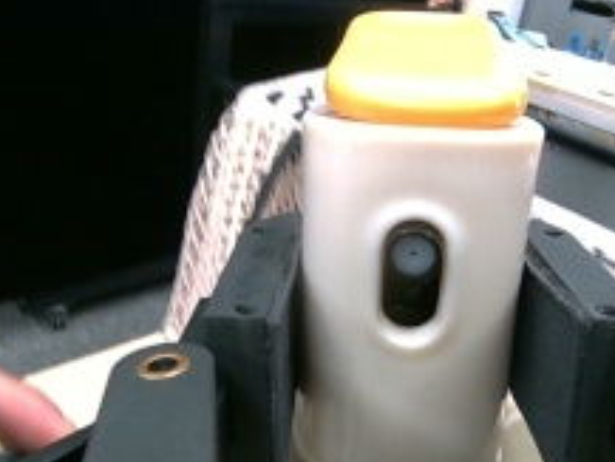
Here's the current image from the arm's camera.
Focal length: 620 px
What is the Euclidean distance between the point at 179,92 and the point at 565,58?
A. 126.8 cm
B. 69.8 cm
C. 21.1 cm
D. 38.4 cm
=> A
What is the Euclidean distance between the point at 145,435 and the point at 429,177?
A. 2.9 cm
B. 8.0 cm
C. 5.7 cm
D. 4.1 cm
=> D
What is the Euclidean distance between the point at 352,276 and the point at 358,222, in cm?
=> 0.7 cm.
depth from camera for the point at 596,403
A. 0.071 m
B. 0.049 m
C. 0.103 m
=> A
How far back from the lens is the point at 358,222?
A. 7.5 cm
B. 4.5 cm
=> A
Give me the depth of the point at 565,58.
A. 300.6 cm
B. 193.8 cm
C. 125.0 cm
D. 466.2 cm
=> B
